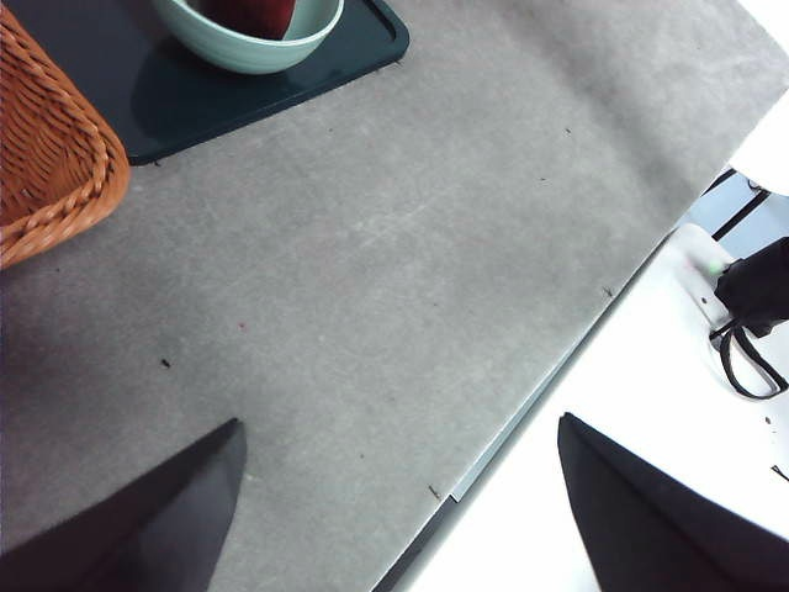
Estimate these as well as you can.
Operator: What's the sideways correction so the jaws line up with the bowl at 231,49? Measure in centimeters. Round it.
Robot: left 10 cm
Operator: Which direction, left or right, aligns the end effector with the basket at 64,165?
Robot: left
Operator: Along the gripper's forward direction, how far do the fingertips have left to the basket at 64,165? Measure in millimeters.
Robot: 164 mm
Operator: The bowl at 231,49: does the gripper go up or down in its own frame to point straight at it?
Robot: up
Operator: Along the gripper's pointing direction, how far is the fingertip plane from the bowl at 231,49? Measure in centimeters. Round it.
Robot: 24 cm
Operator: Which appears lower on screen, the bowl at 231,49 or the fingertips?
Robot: the fingertips
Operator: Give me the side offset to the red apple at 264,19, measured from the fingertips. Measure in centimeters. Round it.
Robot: left 9 cm
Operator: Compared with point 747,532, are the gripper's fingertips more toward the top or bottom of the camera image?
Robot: top
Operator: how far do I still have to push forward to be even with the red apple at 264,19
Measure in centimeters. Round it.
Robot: 28 cm
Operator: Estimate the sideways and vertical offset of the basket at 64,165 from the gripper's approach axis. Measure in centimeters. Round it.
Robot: left 16 cm, then up 4 cm
